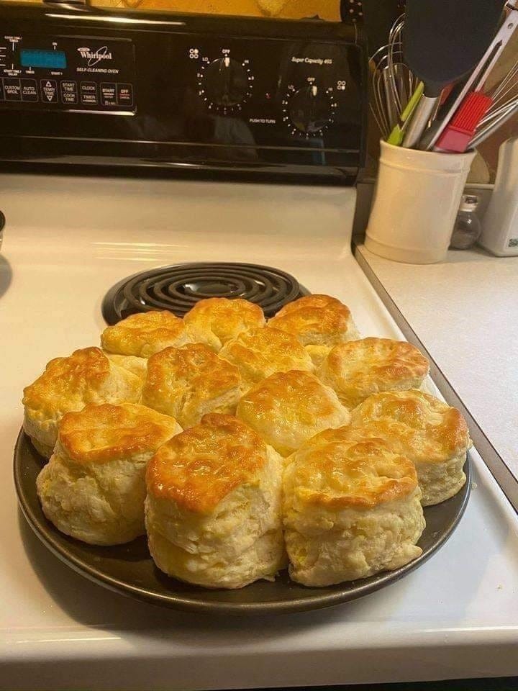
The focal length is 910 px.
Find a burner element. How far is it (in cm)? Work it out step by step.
Pixel: (200, 288)
Endpoints: (105, 296), (308, 291)
Size in pixels = sqrt((308 - 105)^2 + (296 - 291)^2) = 203 px
Real size: about 21.0 cm
Distance from the camera = focal length * real size / size in pixels = 910 * 21.0 / 203 = 94.1 cm
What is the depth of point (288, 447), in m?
0.659
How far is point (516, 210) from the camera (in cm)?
107.0
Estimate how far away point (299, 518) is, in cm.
61.2
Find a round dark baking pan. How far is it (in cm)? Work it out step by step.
Pixel: (187, 597)
Endpoints: (43, 543), (424, 561)
Size in pixels = sqrt((424 - 43)^2 + (561 - 543)^2) = 381 px
Real size: about 25.6 cm
Distance from the camera = focal length * real size / size in pixels = 910 * 25.6 / 381 = 61.1 cm
